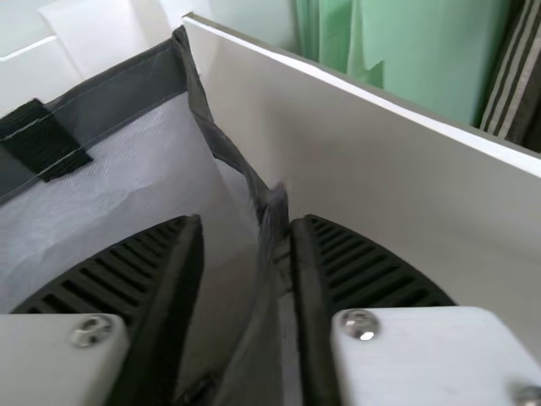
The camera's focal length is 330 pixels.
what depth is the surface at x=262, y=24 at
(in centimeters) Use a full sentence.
The range from the camera to the surface at x=262, y=24 is 56.3 centimeters.
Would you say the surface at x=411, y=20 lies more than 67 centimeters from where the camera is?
No.
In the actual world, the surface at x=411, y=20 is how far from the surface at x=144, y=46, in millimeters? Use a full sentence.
Between the surface at x=411, y=20 and the surface at x=144, y=46, the distance is 276 millimeters.
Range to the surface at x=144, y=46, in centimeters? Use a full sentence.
Looking through the camera, the surface at x=144, y=46 is about 29.2 centimeters away.
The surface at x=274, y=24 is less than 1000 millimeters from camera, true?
Yes.
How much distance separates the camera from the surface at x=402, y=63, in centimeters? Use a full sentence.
From where the picture was taken, the surface at x=402, y=63 is about 38.6 centimeters away.
